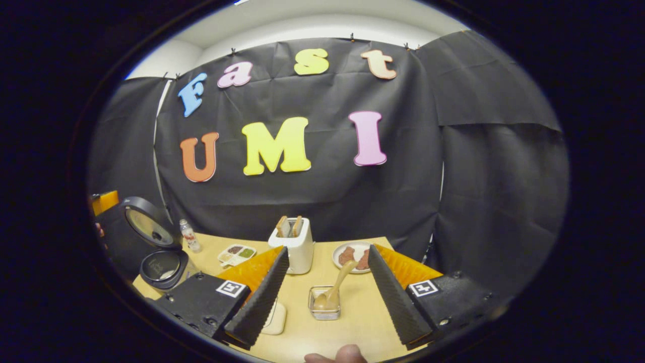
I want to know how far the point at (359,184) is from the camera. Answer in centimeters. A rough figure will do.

Approximately 77 cm

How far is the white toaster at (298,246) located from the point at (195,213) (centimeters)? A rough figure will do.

Approximately 78 cm

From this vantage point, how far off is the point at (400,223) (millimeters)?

Approximately 809 mm

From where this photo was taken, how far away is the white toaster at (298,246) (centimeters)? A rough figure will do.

Approximately 46 cm

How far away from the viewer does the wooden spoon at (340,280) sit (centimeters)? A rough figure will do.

Approximately 32 cm

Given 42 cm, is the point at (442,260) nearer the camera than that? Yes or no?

No

